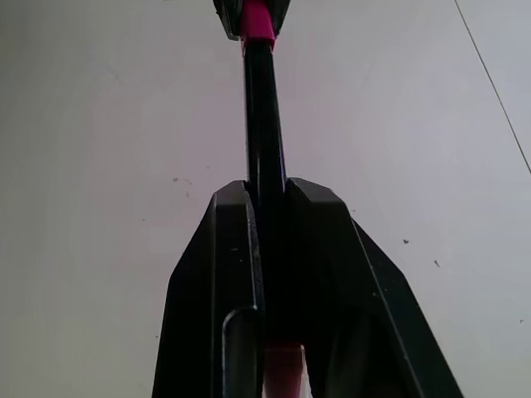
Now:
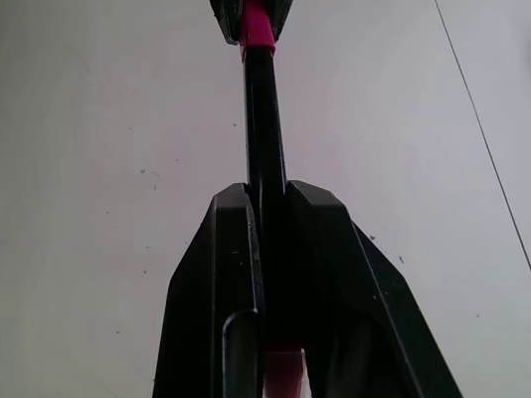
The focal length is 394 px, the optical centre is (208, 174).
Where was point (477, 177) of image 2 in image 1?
[509, 176]
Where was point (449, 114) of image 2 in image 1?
[476, 114]
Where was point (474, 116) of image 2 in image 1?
[502, 115]
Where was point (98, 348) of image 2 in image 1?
[135, 356]
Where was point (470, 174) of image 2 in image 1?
[502, 174]
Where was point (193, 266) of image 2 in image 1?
on the gripper
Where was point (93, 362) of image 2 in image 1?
[131, 370]
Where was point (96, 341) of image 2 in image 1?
[133, 349]
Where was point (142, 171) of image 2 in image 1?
[171, 181]
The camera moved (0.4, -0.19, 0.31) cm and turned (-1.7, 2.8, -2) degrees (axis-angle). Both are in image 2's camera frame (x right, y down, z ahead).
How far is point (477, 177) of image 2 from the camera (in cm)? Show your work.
Match in image 1: (509, 176)
Lens distortion: small
Without the rotation = (509, 176) rotated by (1.7, -2.8, 2) degrees = (480, 174)
Shift in x = 480 − 477 = 3 px, too small to triangulate
Depth ≈ 27.3 cm
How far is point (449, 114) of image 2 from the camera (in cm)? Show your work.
Match in image 1: (476, 114)
Lens distortion: small
Without the rotation = (476, 114) rotated by (1.7, -2.8, 2) degrees = (452, 113)
Shift in x = 452 − 449 = 3 px, too small to triangulate
Depth ≈ 29.1 cm
